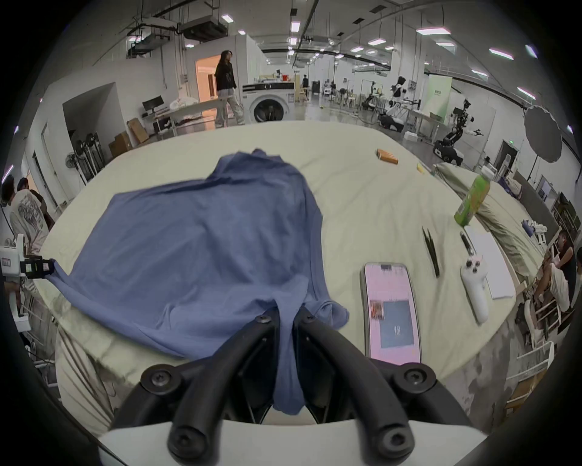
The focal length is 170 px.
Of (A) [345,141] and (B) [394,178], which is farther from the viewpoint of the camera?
(A) [345,141]

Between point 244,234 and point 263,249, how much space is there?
1.88 inches

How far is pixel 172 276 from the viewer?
0.235m

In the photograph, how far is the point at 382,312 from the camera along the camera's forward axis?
19.3cm

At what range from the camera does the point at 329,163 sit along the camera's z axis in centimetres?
47.9

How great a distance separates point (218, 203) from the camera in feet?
1.113

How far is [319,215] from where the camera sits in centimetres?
30.3

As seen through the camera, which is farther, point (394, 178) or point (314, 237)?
point (394, 178)

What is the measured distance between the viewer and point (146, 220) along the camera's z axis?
0.318m

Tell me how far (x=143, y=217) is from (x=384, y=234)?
0.544 m

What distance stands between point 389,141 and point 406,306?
2.899ft

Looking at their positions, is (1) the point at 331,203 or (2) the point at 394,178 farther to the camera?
(2) the point at 394,178

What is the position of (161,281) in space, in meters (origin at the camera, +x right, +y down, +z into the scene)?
(-0.216, 0.079, 0.227)

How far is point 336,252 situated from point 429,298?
17.9 centimetres

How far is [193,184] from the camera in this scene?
0.378 m

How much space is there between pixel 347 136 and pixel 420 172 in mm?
367

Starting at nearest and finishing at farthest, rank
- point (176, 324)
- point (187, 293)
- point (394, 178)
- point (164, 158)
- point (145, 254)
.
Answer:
1. point (176, 324)
2. point (187, 293)
3. point (145, 254)
4. point (394, 178)
5. point (164, 158)

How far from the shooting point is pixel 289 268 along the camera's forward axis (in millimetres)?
240

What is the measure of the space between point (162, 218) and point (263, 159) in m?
0.278

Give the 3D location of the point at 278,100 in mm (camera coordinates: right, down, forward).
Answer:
(-144, -1459, 1522)

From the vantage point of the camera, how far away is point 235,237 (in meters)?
0.282

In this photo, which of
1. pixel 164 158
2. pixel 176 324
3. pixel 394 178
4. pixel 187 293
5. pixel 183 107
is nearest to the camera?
pixel 176 324

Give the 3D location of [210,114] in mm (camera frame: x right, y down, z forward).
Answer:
(-2807, -4135, 4640)
